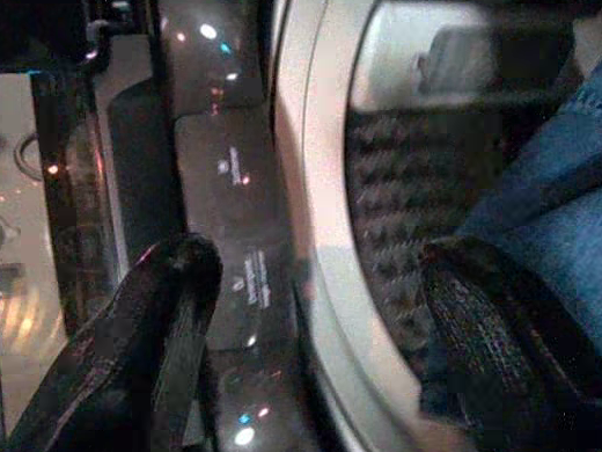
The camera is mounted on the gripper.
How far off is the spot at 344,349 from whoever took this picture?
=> ~351 mm
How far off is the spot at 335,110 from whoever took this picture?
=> ~380 mm
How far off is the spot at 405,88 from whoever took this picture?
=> ~434 mm
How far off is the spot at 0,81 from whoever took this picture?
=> ~252 mm
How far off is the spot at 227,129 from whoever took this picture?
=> ~320 mm
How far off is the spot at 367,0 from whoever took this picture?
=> ~349 mm
